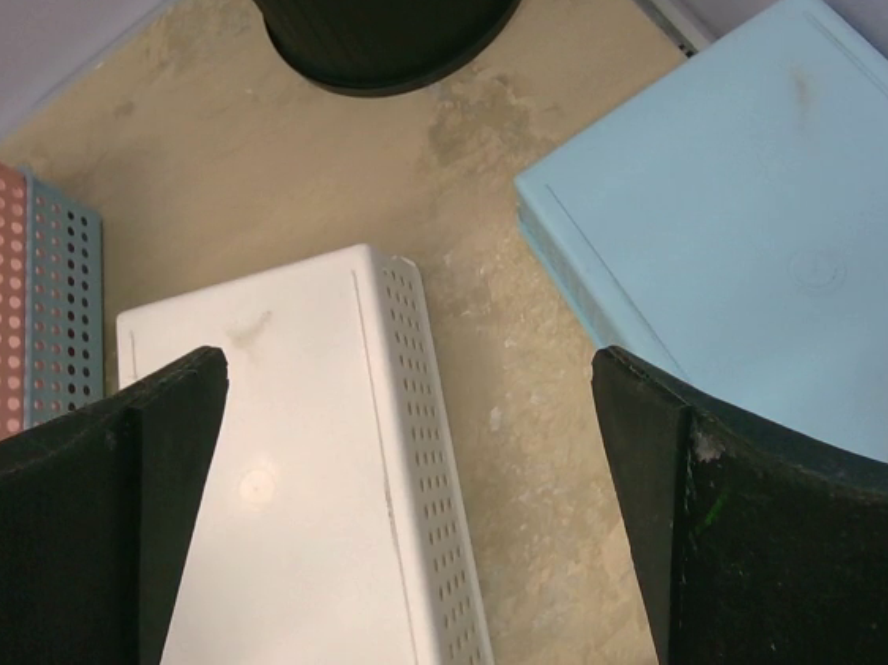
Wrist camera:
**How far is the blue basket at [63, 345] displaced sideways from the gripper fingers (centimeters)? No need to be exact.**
Roughly 27 cm to the left.

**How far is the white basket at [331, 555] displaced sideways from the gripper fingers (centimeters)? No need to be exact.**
Roughly 4 cm to the left.

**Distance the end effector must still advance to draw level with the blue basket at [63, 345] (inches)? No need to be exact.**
Roughly 7 in ahead of the tips.

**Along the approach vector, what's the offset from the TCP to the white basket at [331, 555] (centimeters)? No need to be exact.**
2 cm in the pointing direction.

